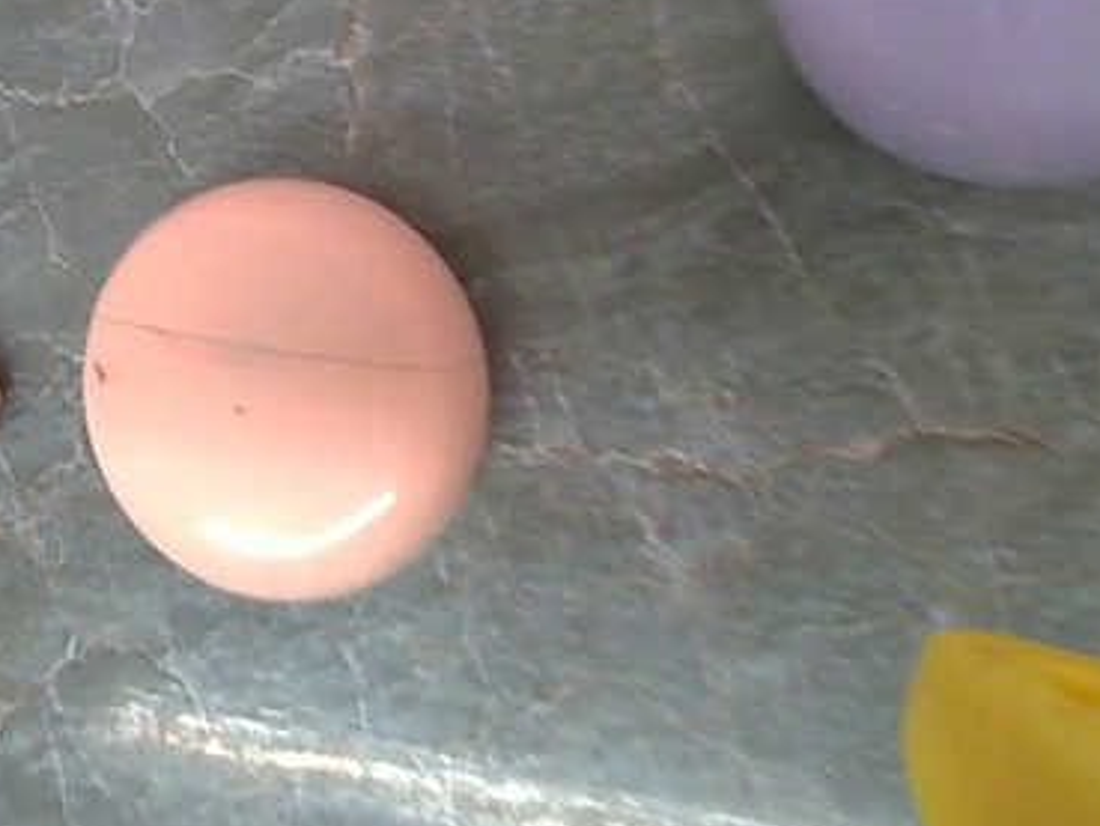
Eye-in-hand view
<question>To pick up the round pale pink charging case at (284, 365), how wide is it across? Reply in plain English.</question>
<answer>Just about 4.7 centimetres.</answer>
